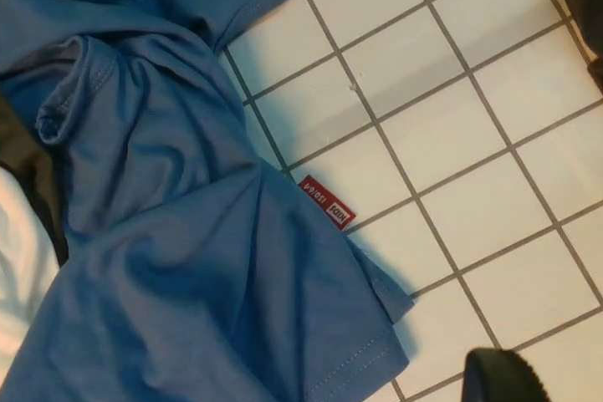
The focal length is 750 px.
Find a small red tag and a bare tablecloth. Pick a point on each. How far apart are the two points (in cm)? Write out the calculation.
Small red tag: pixel (327, 203), depth ≈ 35.2 cm
Bare tablecloth: pixel (483, 205), depth ≈ 33.8 cm
Difference across the image ≈ 6.9 cm
Depth difference = 35.2 - 33.8 = 1.4 cm
Distance = √(difference across the image² + depth difference²) = √(6.9² + 1.4²) = 7.0 cm
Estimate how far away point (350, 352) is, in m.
0.335
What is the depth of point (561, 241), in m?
0.329
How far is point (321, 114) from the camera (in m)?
0.358
